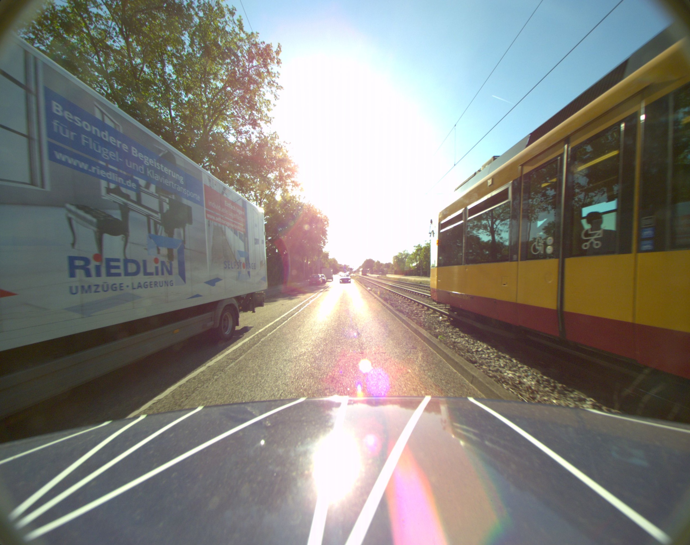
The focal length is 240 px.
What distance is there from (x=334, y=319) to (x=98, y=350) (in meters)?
6.16

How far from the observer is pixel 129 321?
312 centimetres

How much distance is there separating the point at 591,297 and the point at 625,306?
1.11 feet

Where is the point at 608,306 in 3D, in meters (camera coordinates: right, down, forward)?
(2.64, 0.32, 2.45)

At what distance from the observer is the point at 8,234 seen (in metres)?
2.04

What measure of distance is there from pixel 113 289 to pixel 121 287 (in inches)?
3.6

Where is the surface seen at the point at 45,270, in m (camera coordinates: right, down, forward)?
(-2.84, -0.04, 2.28)

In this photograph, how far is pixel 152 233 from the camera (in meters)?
3.56

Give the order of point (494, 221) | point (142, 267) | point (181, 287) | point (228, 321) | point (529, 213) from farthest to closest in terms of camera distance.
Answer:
1. point (494, 221)
2. point (228, 321)
3. point (181, 287)
4. point (529, 213)
5. point (142, 267)

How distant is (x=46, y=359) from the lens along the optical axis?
2.38 metres

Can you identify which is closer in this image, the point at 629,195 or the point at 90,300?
the point at 629,195

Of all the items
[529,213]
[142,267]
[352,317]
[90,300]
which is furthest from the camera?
[352,317]

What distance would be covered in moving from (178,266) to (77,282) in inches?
61.4

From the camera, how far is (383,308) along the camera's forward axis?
10.8 m

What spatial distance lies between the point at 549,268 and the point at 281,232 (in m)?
35.1

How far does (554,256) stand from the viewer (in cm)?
336

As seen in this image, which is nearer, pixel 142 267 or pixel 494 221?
pixel 142 267

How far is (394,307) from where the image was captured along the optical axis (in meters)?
10.6

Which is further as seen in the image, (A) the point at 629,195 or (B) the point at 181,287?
(B) the point at 181,287

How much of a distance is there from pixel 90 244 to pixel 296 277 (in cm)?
4174

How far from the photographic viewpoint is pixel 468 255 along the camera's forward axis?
17.5ft

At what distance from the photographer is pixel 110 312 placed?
2.89 meters

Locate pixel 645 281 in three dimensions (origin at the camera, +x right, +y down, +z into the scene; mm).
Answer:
(2638, 53, 2134)
